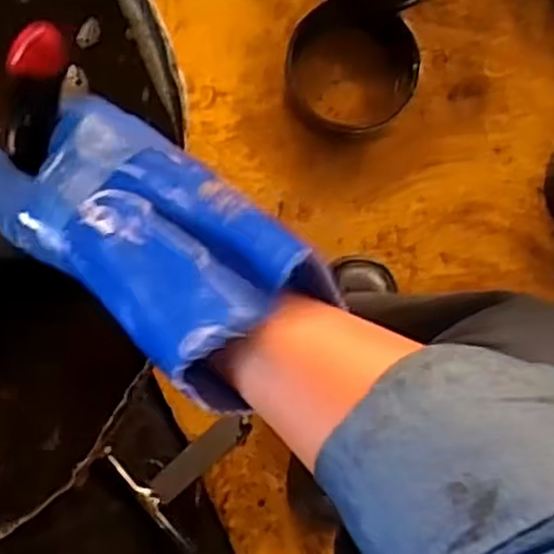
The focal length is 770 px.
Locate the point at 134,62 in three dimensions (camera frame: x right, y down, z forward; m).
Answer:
(-0.091, -0.133, 0.498)

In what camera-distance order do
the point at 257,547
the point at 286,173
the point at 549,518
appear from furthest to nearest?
the point at 286,173
the point at 257,547
the point at 549,518

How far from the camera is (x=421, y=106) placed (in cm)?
80.5

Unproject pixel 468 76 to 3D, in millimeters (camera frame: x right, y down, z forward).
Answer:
(182, -190, 805)

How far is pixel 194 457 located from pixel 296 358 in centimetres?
45.7

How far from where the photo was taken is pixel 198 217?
331 mm

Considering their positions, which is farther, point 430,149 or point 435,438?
point 430,149

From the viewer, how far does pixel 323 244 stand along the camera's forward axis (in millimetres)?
795

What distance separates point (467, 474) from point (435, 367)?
0.140 ft

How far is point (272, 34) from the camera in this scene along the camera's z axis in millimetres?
799

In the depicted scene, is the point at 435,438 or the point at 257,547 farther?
the point at 257,547

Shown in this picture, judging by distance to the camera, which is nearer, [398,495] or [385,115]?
[398,495]

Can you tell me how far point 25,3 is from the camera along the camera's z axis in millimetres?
491

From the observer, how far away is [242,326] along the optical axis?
306mm

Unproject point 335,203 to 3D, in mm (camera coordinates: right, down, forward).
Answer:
(57, -72, 808)

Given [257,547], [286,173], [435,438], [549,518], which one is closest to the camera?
[549,518]

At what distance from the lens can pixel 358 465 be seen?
0.282 meters

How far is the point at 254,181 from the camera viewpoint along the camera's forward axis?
2.567 ft

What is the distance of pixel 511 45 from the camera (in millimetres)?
821

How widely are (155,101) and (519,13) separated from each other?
471mm

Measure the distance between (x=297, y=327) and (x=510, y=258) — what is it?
52.8 cm

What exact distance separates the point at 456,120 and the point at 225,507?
0.442m

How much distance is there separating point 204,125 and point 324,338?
0.511 m
